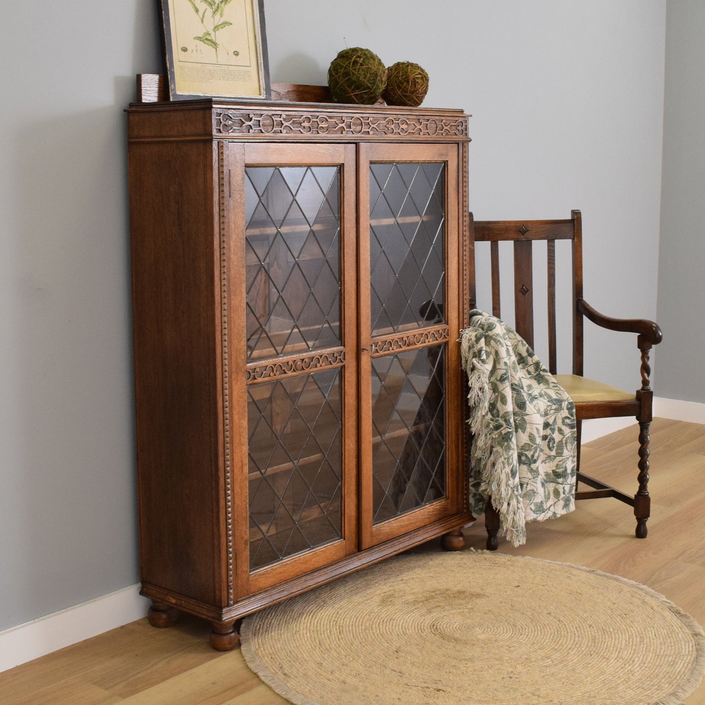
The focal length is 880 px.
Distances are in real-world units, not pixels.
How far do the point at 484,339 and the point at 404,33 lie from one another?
106 centimetres

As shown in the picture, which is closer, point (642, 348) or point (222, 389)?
point (222, 389)

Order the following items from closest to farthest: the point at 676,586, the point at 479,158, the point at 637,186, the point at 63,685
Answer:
the point at 63,685 → the point at 676,586 → the point at 479,158 → the point at 637,186

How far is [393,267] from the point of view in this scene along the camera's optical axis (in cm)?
238

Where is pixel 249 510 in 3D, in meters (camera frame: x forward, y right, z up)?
(2.12, -0.25, -0.38)

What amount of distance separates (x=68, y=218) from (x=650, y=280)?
119 inches

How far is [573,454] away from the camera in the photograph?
2719 millimetres

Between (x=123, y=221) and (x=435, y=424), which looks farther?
(x=435, y=424)

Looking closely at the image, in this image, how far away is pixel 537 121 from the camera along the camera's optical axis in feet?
11.2

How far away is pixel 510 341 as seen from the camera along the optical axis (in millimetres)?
2838

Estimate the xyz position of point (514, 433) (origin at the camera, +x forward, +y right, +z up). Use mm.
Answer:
(2607, 484, -243)

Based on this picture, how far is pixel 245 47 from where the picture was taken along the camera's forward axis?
2291mm

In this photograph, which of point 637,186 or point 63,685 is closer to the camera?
point 63,685

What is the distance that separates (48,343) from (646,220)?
304cm

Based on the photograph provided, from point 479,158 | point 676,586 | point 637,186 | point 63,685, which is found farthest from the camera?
point 637,186

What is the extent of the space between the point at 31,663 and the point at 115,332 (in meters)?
0.81

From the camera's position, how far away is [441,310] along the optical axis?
101 inches

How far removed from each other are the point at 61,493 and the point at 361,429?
2.54 feet

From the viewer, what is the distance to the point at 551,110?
3.48 metres

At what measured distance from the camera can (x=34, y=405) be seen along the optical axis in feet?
6.69

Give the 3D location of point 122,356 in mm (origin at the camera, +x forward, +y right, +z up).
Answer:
(2197, -577, -10)

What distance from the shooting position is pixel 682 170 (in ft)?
13.6

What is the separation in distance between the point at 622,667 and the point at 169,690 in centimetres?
105
